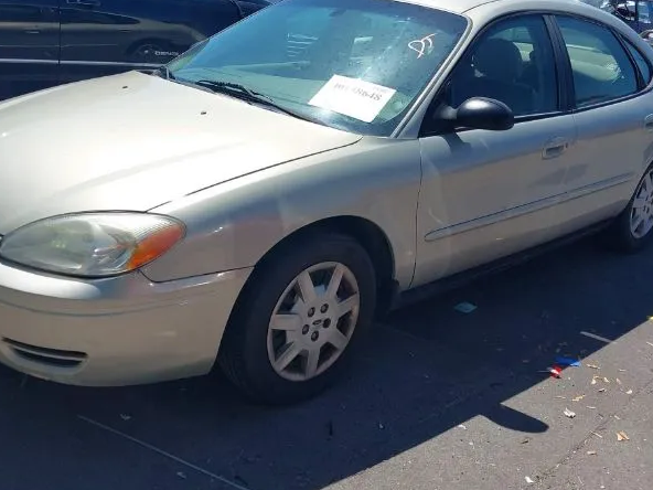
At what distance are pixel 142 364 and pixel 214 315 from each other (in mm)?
291

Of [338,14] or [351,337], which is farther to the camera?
[338,14]

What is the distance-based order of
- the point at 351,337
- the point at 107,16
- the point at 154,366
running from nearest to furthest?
the point at 154,366 < the point at 351,337 < the point at 107,16

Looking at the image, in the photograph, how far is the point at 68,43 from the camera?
6.06 meters

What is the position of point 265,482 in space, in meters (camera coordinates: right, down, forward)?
(-0.21, 0.81, 2.80)

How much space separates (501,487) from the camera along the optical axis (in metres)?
2.96

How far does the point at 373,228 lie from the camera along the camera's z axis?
3287 millimetres

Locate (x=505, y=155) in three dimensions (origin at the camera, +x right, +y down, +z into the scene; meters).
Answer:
(0.83, -0.42, 3.77)

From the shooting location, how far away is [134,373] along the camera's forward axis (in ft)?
9.01

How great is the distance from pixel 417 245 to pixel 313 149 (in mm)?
683

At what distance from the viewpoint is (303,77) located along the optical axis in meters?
3.70

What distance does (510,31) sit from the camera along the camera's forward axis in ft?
13.1

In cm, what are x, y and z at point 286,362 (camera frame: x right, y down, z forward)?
(-16, 45, 312)

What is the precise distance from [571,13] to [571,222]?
1158 mm

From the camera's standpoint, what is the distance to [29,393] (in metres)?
3.10

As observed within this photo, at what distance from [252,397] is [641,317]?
2493 mm

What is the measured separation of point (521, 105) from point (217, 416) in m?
2.13

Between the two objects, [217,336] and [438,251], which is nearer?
[217,336]

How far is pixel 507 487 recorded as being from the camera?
2.97 metres

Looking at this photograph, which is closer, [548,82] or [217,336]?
[217,336]

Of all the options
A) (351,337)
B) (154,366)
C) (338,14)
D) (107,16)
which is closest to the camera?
(154,366)

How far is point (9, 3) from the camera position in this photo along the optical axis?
5654 millimetres

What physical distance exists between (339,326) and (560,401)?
41.8 inches
